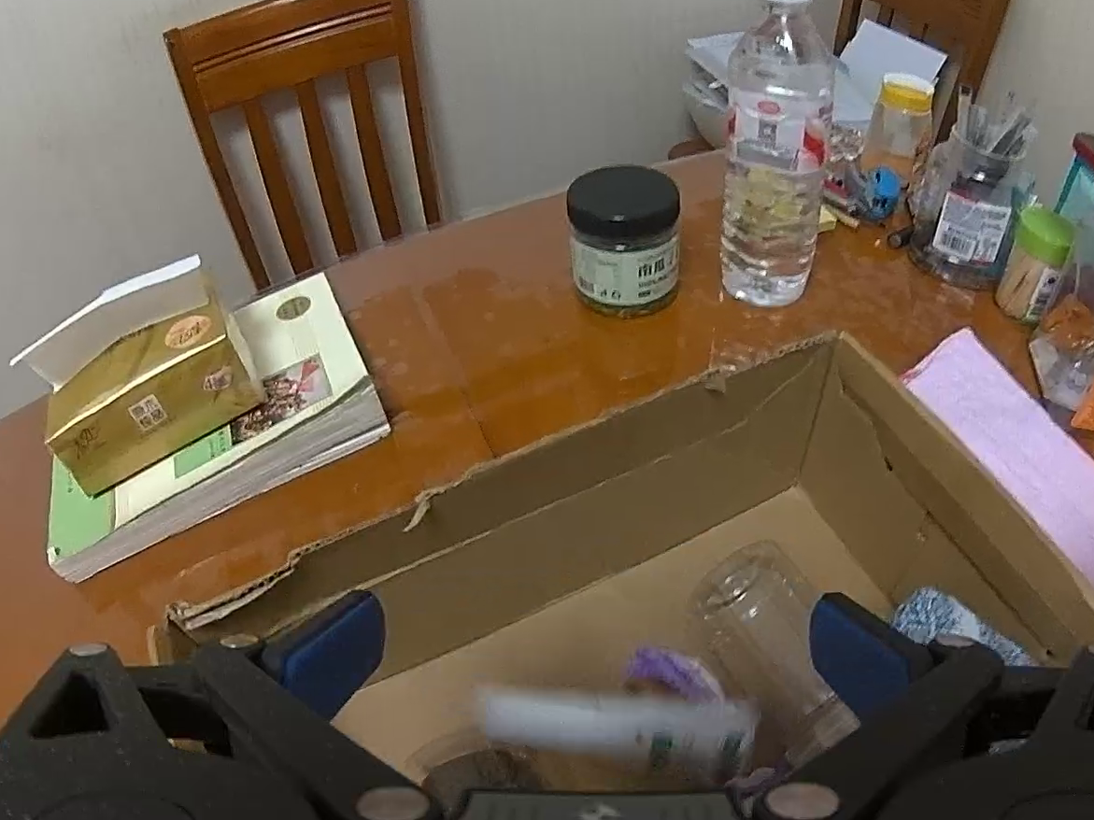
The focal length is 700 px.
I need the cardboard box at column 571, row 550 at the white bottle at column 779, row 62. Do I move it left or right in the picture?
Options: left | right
right
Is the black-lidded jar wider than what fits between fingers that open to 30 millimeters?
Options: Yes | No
Yes
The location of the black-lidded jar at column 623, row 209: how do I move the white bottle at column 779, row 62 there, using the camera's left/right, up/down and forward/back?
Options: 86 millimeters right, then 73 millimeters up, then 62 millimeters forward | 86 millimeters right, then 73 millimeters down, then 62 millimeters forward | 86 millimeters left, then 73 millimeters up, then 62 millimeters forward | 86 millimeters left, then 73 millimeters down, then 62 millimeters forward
86 millimeters left, then 73 millimeters down, then 62 millimeters forward
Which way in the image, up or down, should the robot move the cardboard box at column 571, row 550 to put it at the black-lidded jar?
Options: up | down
up
